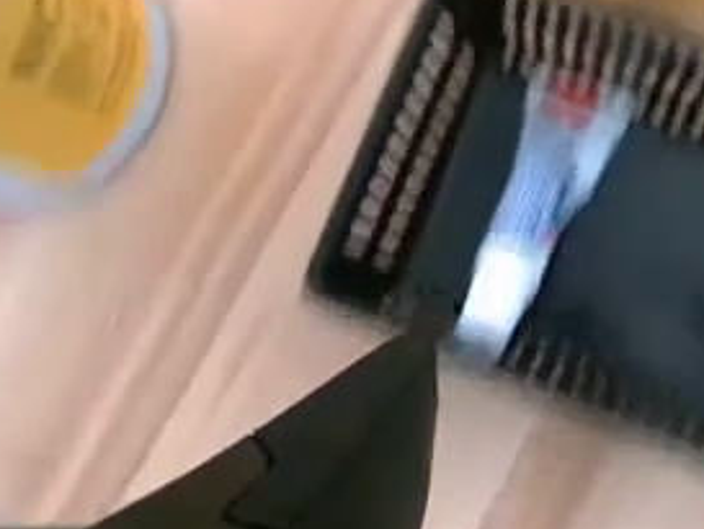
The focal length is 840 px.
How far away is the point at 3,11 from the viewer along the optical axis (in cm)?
23.4

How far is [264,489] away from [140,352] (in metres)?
0.26

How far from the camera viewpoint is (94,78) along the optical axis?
0.917 feet

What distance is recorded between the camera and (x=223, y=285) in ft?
1.02

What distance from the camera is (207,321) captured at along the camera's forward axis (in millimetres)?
312

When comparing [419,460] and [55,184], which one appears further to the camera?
[55,184]

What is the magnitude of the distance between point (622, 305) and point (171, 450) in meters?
0.17

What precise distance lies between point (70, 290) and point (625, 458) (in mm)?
205

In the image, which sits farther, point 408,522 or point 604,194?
point 604,194

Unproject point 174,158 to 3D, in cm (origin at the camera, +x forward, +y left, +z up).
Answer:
(32.0, 6.2, 3.9)

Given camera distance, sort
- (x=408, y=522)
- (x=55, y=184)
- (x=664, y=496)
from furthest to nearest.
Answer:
(x=55, y=184) → (x=664, y=496) → (x=408, y=522)

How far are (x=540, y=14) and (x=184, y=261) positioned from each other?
0.15 meters

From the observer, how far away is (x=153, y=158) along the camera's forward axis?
32.1 cm

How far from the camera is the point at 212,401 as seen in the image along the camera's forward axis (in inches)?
12.18

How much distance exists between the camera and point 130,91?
0.983 ft

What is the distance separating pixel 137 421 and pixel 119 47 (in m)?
0.13

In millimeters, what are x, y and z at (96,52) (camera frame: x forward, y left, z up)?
(277, 77, 66)

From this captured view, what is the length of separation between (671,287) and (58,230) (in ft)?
0.72

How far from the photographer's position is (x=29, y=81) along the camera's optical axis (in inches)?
9.97

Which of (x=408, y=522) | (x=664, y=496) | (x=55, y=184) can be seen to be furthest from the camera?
(x=55, y=184)

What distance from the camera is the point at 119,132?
306 millimetres

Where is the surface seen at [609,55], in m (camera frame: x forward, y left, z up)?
(0.254, -0.082, 0.066)

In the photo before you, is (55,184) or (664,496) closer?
(664,496)
